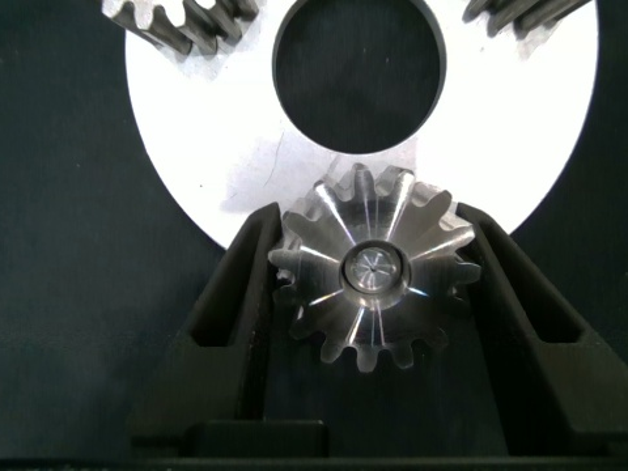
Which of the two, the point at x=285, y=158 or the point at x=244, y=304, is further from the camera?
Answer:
the point at x=285, y=158
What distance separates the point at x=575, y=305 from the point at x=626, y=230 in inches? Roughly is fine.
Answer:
about 1 inch
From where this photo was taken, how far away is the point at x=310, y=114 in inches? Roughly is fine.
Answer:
about 5 inches
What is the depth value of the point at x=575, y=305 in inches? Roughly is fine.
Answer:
about 5 inches
